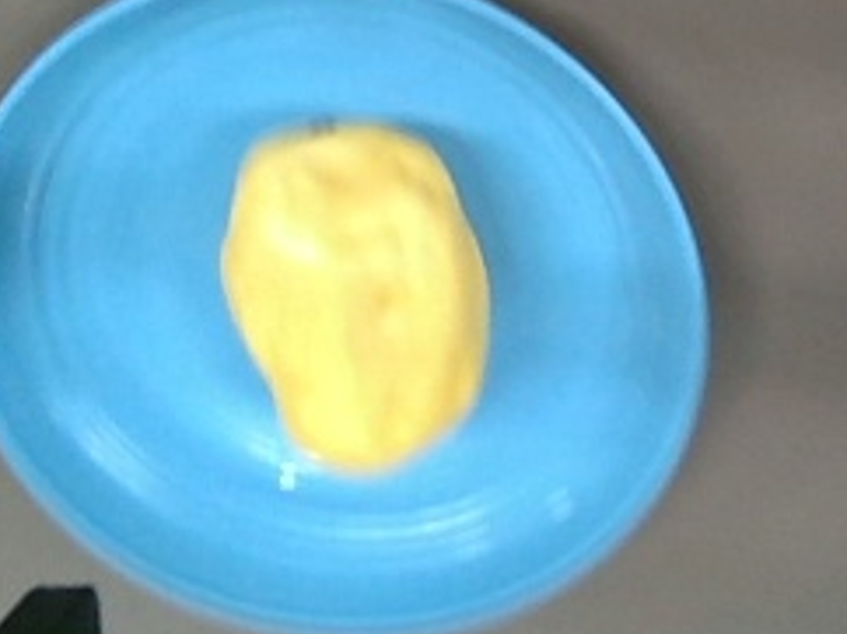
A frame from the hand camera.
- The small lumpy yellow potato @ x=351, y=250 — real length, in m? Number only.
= 0.083
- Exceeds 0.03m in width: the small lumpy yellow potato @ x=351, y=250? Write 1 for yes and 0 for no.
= 1
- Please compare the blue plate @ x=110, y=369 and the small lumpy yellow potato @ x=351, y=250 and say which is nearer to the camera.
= small lumpy yellow potato
